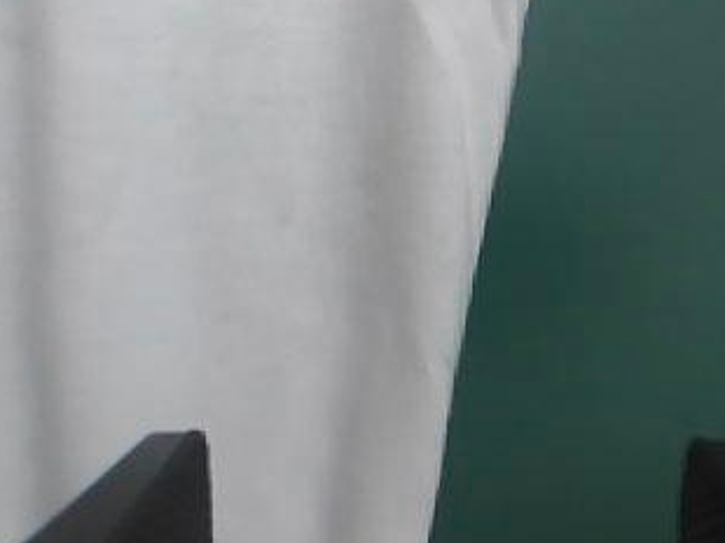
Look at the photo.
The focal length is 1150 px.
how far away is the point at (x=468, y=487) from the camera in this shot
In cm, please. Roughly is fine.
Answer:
around 22cm
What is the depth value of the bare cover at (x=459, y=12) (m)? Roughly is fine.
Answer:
around 0.21m
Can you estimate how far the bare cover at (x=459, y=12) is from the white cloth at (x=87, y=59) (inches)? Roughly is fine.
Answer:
around 3in
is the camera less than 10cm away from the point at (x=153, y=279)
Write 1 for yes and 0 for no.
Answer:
0
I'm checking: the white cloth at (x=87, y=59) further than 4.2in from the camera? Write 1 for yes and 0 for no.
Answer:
1
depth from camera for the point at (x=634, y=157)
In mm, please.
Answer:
around 211mm
